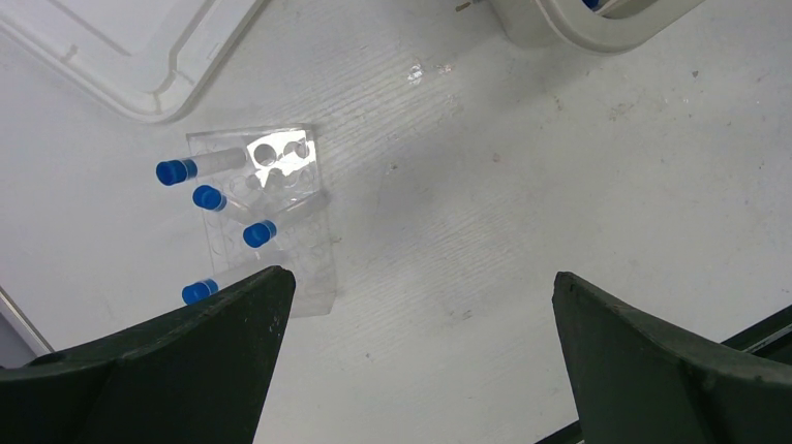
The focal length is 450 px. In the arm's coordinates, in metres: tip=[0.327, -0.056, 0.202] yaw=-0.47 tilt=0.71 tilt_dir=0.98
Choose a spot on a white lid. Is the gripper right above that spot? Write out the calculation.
White lid: at (134, 37)
Spot straight below the gripper: (406, 205)
Offset right in the image ~ -0.182 m
Offset up in the image ~ 0.116 m
Image right, in the arm's axes = (cos(yaw), sin(yaw)) = (cos(-0.47), sin(-0.47)) = (0.892, -0.453)
Image up, in the arm's axes = (-sin(yaw), cos(yaw)) = (0.453, 0.892)
Move = offset right * image right + offset up * image up = -0.182 * (0.892, -0.453) + 0.116 * (0.453, 0.892) = (-0.110, 0.186) m
Target = tip + move = (0.327, -0.056) + (-0.110, 0.186) = (0.217, 0.130) m
Length of the move = sqrt((-0.110)**2 + 0.186**2) = 0.216 m
Lined up (within 0.02 m)? 0.216 >= 0.02, so no
